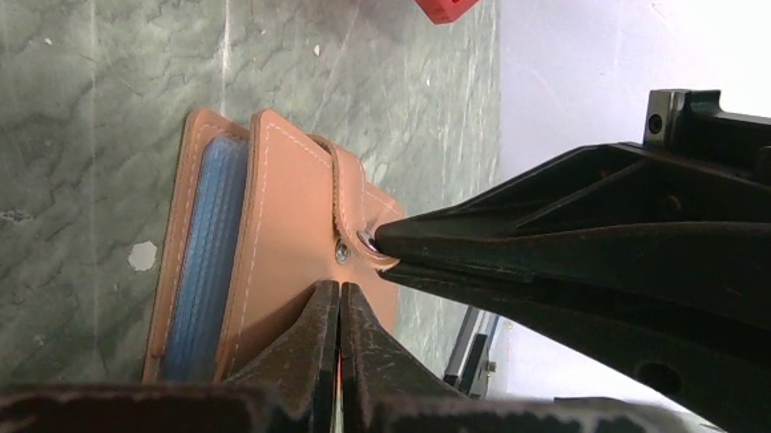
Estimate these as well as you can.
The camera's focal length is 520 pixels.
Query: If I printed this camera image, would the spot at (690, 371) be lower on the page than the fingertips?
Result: yes
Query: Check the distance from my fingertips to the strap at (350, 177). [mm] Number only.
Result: 35
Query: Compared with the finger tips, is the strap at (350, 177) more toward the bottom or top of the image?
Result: top
